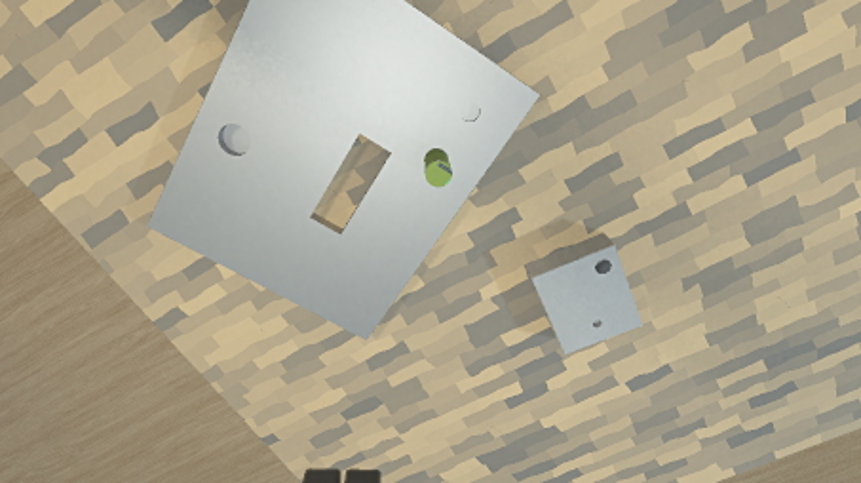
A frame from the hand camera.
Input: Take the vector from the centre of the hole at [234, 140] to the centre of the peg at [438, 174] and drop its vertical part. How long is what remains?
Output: 121 mm.
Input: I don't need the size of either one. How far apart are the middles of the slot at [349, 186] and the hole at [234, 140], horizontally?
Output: 73 mm.
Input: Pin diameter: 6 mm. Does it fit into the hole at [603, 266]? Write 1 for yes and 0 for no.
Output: 1
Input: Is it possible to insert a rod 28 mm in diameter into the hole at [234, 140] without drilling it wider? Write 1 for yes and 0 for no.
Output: 0
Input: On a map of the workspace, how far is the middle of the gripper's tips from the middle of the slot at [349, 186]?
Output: 26 mm.
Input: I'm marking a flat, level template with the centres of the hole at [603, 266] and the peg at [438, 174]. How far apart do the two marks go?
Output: 126 mm.
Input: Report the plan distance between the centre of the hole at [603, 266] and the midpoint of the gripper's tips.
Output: 144 mm.
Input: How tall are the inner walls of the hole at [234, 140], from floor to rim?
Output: 8 mm.
